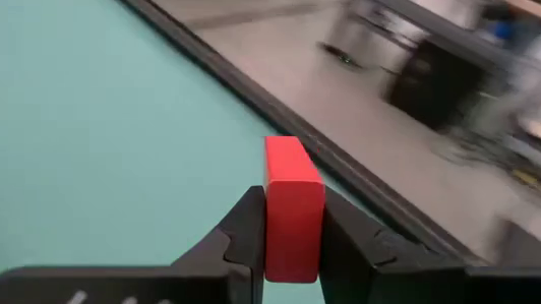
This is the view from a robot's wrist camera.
The camera depth at pixel (473, 137) is 2.33 metres.
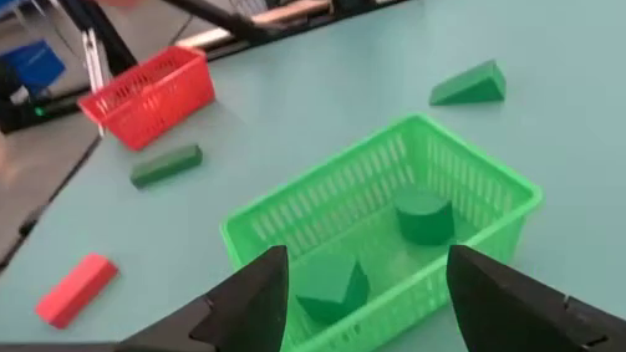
The camera depth at pixel (319, 107) is 0.42 metres.
